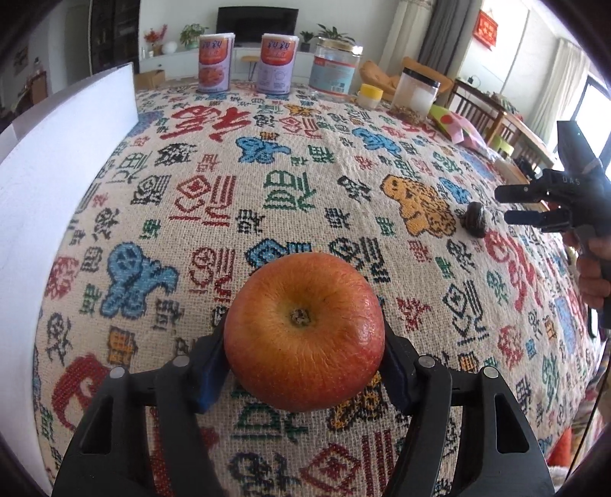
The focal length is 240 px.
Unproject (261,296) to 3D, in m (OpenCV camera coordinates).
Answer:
(-0.016, 0.016, 0.086)

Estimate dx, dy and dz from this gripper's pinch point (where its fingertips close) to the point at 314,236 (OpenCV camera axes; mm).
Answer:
(9, -46, 38)

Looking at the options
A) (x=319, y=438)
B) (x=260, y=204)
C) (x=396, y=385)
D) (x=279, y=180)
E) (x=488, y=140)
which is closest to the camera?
(x=396, y=385)

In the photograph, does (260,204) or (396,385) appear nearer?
(396,385)

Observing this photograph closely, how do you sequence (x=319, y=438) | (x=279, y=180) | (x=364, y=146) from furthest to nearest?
1. (x=364, y=146)
2. (x=279, y=180)
3. (x=319, y=438)

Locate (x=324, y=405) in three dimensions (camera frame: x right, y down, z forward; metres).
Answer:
(0.008, 0.056, 0.074)

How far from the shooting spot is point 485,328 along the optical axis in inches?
5.69

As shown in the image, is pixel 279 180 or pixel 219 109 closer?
pixel 279 180

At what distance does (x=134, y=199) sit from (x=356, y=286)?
0.190 metres

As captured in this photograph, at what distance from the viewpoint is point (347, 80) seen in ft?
1.122

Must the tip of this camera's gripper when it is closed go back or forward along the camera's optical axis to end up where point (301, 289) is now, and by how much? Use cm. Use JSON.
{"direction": "back", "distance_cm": 4.3}

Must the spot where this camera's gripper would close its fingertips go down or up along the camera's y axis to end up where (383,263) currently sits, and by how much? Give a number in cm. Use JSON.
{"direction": "up", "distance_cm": 2.7}

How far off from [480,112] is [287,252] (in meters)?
2.283

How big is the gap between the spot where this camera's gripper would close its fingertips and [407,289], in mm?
80

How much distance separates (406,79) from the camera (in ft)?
1.135

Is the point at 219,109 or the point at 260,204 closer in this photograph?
the point at 260,204

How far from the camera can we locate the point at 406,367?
0.071 metres

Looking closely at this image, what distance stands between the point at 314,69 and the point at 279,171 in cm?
29.9

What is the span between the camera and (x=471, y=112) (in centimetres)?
141.7

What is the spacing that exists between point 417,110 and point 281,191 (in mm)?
405

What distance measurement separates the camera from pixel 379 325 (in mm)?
83

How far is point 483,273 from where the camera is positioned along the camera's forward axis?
0.590ft

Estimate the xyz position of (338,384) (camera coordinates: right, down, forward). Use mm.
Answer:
(12, 45, 71)

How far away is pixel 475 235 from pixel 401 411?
0.225 meters

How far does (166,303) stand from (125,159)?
0.191 meters

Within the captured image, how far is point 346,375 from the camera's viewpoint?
0.236ft

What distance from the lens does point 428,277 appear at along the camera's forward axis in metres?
0.165
